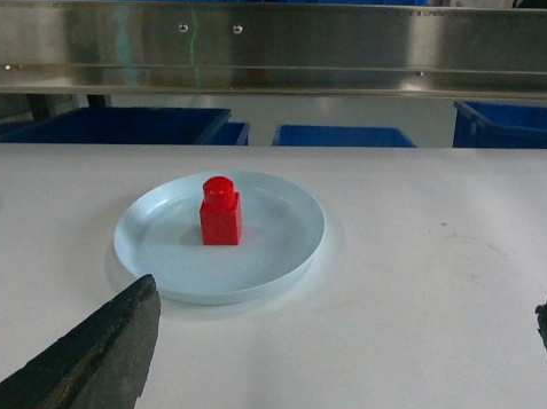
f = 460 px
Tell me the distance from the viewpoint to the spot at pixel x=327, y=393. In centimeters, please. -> 28.9 centimeters
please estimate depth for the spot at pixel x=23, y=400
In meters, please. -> 0.068 meters
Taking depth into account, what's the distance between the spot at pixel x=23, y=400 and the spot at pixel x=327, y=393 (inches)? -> 9.8 inches
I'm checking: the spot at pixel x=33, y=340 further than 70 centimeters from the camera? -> no
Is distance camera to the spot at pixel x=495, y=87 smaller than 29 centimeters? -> no
